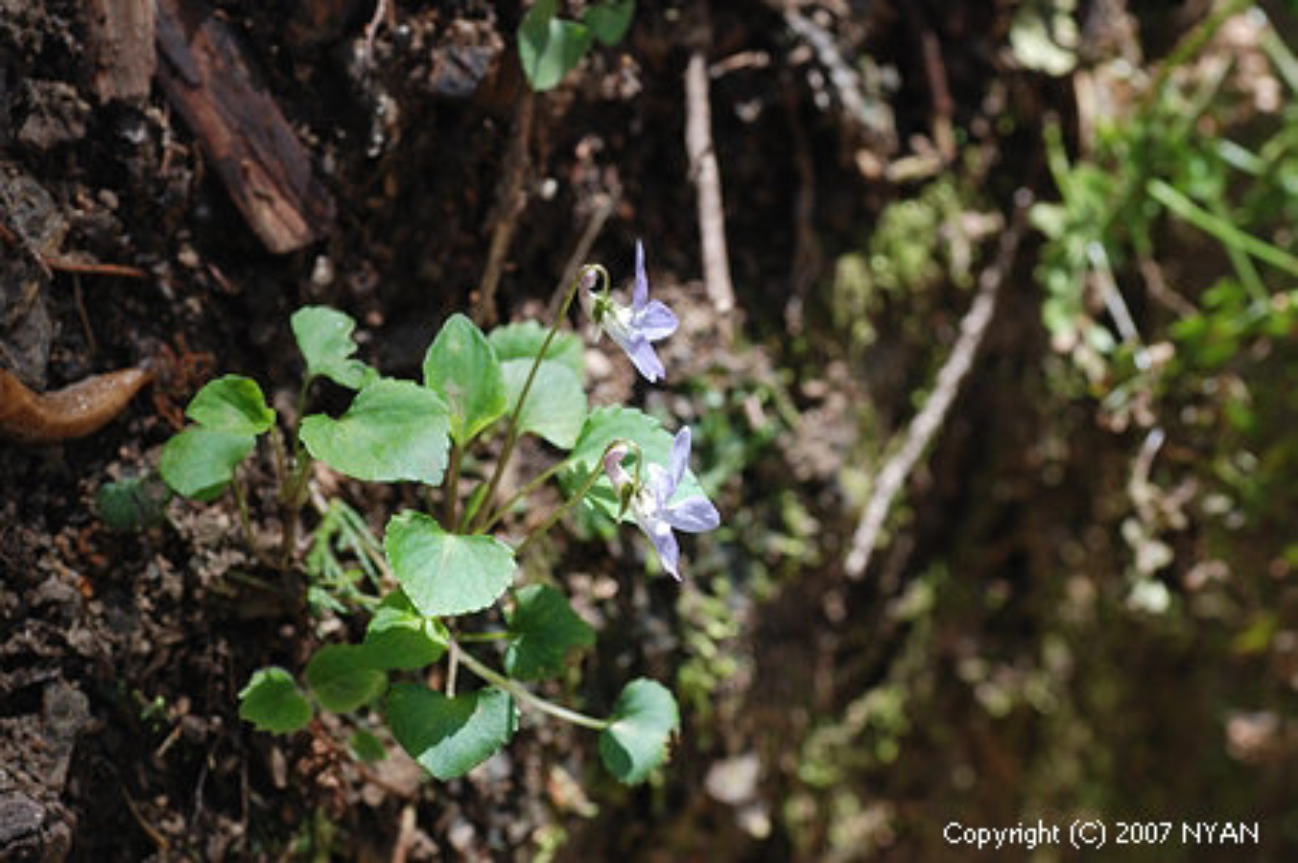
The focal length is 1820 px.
Give an estimate of the distance between the green heart-shaped leaf @ (384, 435) and the flower stem @ (522, 404). (Unit: centimetres) A rough figure will do.

3

Please report the distance between the lens and the flower stem @ (522, 404). (Unit: centimetres) A rough figure will do.

28

Which of these two is further from the camera: the light purple flower @ (660, 499), the surface at (723, 84)?

surface at (723, 84)

Along the viewing direction, how far away is the green heart-shaped leaf @ (384, 435)? (Unit: centimetres) A rough figure will do.

25

What's the difference between how far the surface at (856, 490) is and how far the surface at (283, 90) is from the camera? (Unit: centimetres) A rough figure will do.

11

